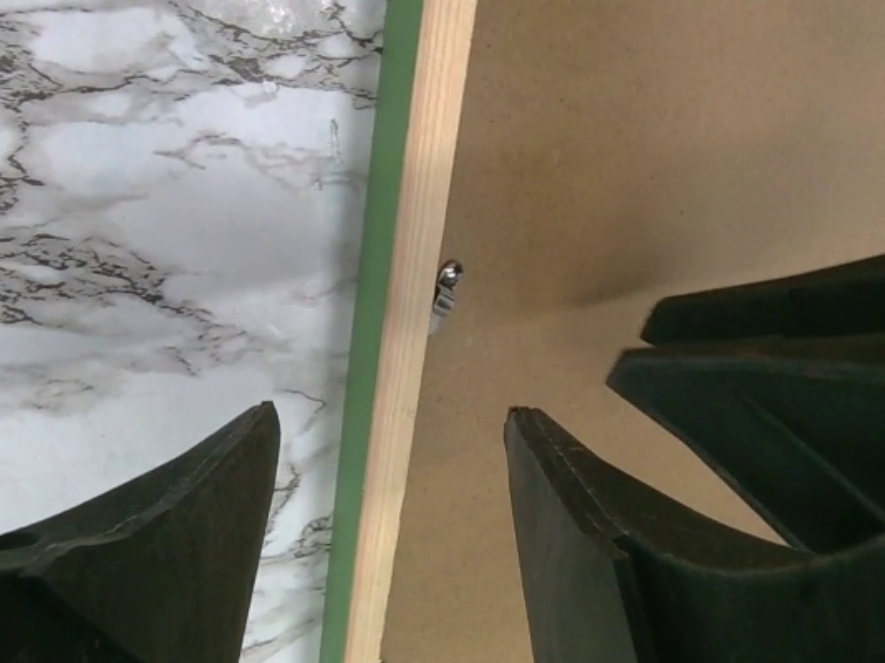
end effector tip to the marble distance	3.6 inches
